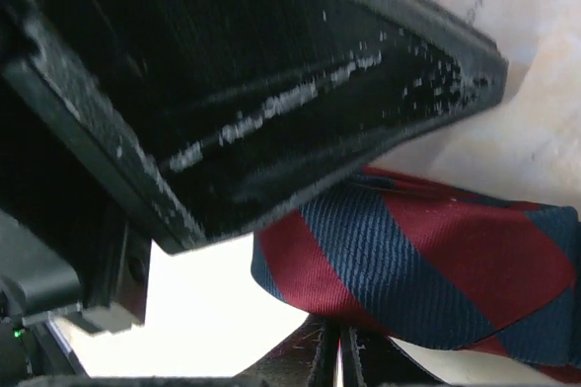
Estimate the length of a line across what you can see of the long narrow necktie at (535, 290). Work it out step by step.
True size ≈ 3.7 cm
Edge pixels: (511, 356), (566, 207)
Size in pixels = √((566 − 511)² + (356 − 207)²) = 159 px
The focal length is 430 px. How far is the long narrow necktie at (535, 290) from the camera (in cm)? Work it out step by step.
Depth = focal length × true size / size in pixels = 430 × 3.7 / 159 = 10.0 cm
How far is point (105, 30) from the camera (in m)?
0.065
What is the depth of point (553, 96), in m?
0.102
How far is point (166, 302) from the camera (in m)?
0.230
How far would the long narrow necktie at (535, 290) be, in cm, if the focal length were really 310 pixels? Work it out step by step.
Depth = focal length × true size / size in pixels = 310 × 3.7 / 159 = 7.2 cm
